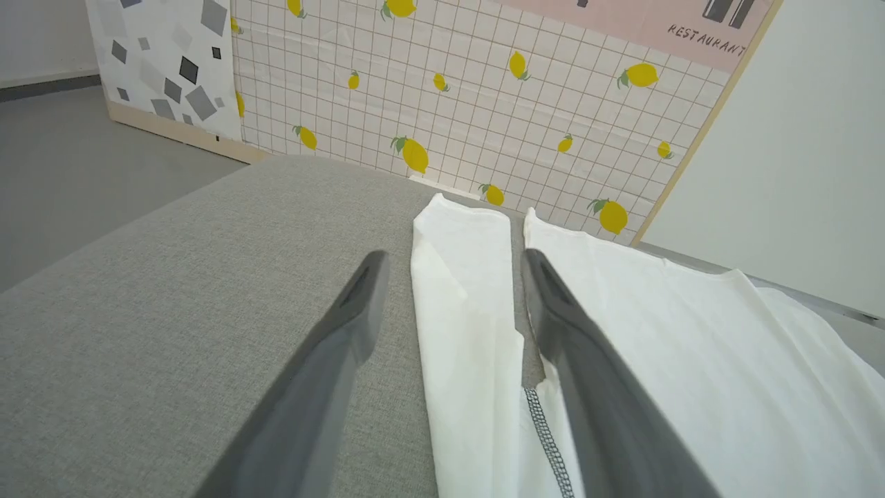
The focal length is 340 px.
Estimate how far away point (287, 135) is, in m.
1.053
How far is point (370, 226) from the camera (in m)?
0.364
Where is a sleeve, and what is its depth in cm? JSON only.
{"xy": [464, 303], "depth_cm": 29.1}
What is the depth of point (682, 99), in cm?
77.2
